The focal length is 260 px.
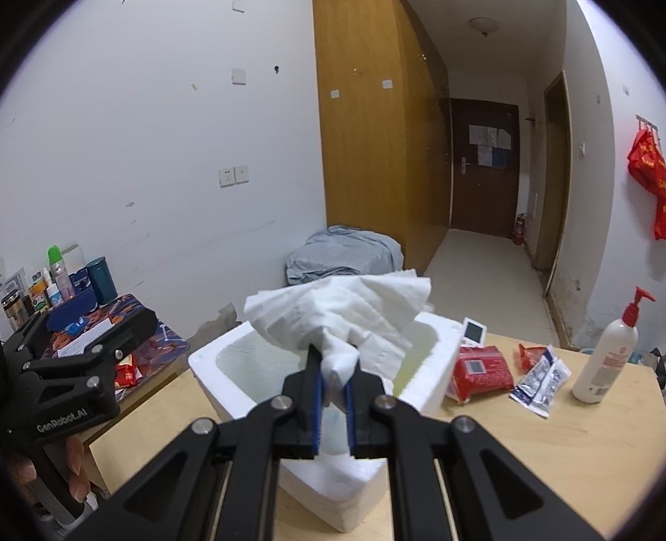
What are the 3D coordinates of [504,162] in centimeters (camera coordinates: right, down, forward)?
(244.6, -159.7, 289.7)

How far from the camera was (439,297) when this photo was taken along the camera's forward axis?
1.958 m

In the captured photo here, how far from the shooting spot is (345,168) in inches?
63.91

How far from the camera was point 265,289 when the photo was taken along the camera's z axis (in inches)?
56.66

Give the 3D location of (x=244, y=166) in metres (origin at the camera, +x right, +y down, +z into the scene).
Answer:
(-0.430, -0.516, 1.151)

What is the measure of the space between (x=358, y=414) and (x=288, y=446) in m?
0.025

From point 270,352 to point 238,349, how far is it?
3.5 cm

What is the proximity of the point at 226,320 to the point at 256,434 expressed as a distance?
128.3 cm

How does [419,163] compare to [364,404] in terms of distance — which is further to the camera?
[419,163]

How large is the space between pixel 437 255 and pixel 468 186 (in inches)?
59.25

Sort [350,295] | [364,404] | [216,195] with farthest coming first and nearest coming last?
[216,195]
[350,295]
[364,404]

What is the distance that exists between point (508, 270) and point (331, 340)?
2904 millimetres

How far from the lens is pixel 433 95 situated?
1942mm

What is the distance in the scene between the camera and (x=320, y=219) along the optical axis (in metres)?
1.792

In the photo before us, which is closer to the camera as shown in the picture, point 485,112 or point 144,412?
point 144,412

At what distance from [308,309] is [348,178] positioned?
1.645 m

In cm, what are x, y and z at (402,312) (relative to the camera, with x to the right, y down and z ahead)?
(3.8, 2.3, 13.7)

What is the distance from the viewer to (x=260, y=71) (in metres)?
1.052

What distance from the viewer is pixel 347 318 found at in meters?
0.126

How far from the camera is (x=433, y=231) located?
2.473 meters

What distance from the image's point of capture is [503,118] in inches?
103.66

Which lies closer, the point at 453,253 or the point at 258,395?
the point at 258,395

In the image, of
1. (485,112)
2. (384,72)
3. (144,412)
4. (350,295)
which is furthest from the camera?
(485,112)
